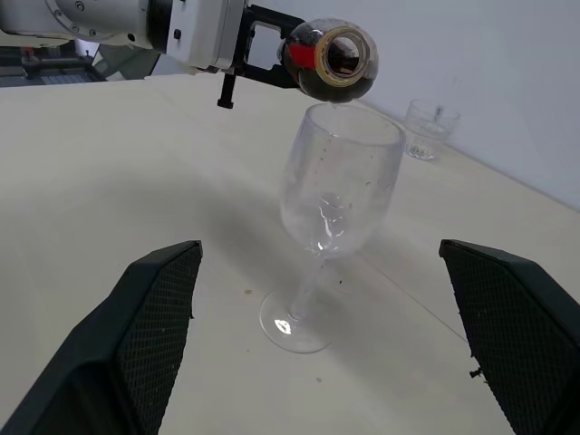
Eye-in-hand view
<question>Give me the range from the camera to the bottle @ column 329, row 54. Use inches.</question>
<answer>8.6 inches.</answer>
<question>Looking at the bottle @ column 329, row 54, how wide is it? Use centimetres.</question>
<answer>5.9 centimetres.</answer>
